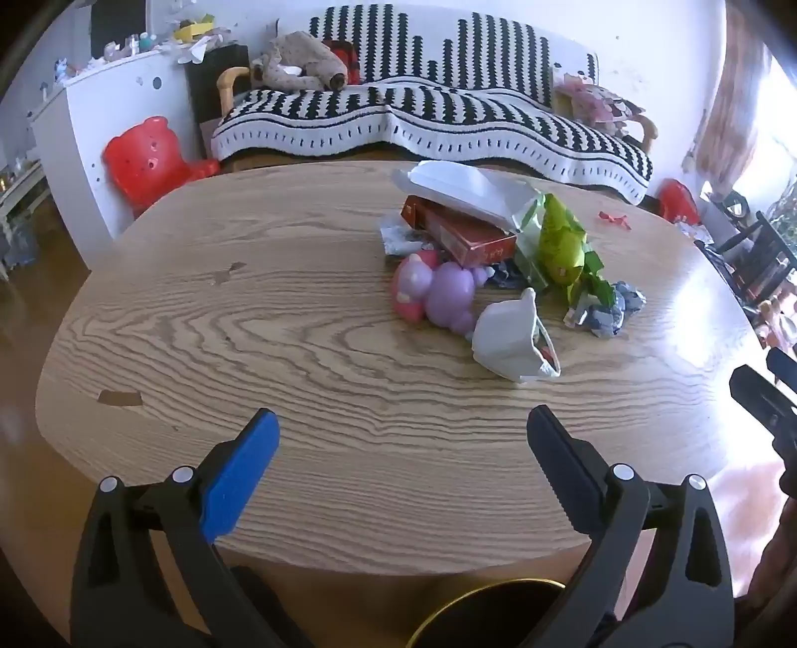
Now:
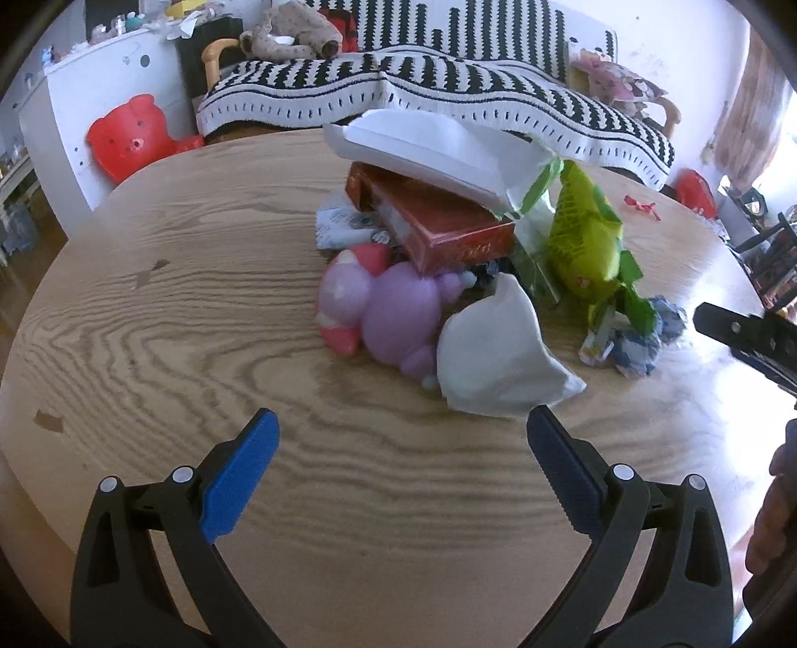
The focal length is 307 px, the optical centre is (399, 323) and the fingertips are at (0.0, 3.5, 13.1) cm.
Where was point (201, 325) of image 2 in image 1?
[294, 308]
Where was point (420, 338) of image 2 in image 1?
[463, 307]
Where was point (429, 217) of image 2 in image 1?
[465, 232]
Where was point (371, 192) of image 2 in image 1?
[425, 216]
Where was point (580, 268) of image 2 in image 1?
[558, 262]
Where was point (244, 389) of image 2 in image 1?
[340, 348]
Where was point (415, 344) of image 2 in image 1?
[460, 312]
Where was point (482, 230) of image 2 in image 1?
[498, 240]
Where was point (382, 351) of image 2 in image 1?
[439, 318]
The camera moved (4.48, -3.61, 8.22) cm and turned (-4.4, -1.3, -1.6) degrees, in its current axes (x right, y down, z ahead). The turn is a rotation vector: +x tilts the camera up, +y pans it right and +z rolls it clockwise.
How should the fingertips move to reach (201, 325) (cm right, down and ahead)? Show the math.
Same point in image 1: (294, 308)
Lens distortion: too large to triangulate
Depth: about 17.3 cm
Right of the camera: about -13.1 cm
Down from the camera: about 0.2 cm
Offset = (right, down, depth) - fingertips = (-13.1, 0.2, 17.3) - (0.0, 3.5, 13.1) = (-13.1, -3.3, 4.2) cm
Would closing now pinch that exact spot? no
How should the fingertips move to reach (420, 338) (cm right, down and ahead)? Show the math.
Same point in image 1: (463, 307)
Lens distortion: small
Corrected for the turn = (463, 307) rotated by (4.4, 1.3, 1.6) degrees = (472, 285)
Disparity in y = 285 - 338 = -53 px
Pixels from centre = 285 - 323 = -38 px
Depth = (focal length * move down - pixels from centre * move ahead) / disparity = (307 * (-3.61) - (-38) * 8.22) / (-53) = (-1108.27 - (-312.36)) / (-53) = -795.91 / (-53) = 15.0 cm
Right of the camera = (x - centre x) * depth / focal length = (420 - 399) * 15.0 / 307 = 1.0 cm
Down from the camera = (y - centre y) * depth / focal length = (338 - 323) * 15.0 / 307 = 0.7 cm
Offset = (right, down, depth) - fingertips = (1.0, 0.7, 15.0) - (0.0, 3.5, 13.1) = (1.0, -2.8, 1.9) cm
Would closing now pinch that exact spot? no
